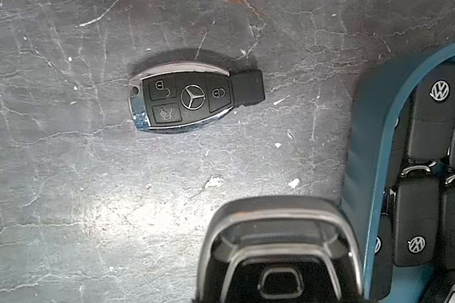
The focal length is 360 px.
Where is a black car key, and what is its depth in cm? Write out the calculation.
Pixel: (183, 93)
Edges: (130, 103), (263, 86)
Apparent size = √((263 - 130)² + (103 - 86)²) = 134 px
Real size ≈ 7.2 cm
Depth = focal length · real size / apparent size = 360 · 7.2 / 134 = 19.3 cm
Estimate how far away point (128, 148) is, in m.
0.210
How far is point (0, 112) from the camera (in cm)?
19.1
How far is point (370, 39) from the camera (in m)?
0.233
